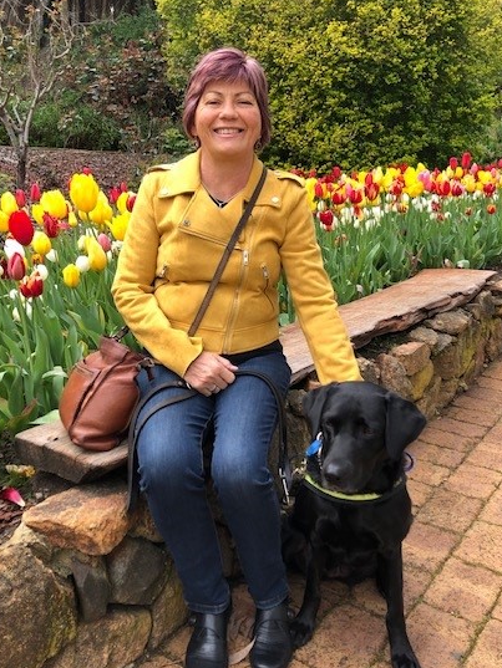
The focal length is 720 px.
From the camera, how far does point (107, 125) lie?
11650 mm

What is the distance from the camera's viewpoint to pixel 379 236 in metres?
4.47

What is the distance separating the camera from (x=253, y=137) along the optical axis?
2.30m

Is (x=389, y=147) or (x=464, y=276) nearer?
(x=464, y=276)

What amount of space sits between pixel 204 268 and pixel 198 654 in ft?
3.85

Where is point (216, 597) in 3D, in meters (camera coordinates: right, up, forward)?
(-0.11, -0.80, 2.18)

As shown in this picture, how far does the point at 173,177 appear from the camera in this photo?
236cm

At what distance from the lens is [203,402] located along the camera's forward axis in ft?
7.39

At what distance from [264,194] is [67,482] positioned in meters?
1.12

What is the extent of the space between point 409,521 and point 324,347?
61cm

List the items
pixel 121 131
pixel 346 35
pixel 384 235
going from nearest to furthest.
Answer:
pixel 384 235, pixel 346 35, pixel 121 131

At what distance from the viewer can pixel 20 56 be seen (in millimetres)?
10529

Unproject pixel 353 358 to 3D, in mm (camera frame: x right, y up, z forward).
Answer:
(335, -81, 2358)

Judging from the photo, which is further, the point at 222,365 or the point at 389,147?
the point at 389,147

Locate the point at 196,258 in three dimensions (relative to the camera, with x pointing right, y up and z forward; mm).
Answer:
(-176, 244, 2296)

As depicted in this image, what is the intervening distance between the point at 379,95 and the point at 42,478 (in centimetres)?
770

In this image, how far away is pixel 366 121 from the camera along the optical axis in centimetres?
859

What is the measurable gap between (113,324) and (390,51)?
6.70 meters

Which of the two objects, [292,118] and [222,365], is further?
[292,118]

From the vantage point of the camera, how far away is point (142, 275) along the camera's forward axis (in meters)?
2.38

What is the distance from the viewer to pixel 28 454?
7.20 ft

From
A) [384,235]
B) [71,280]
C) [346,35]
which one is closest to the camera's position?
[71,280]

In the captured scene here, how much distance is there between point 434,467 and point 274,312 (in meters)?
1.42
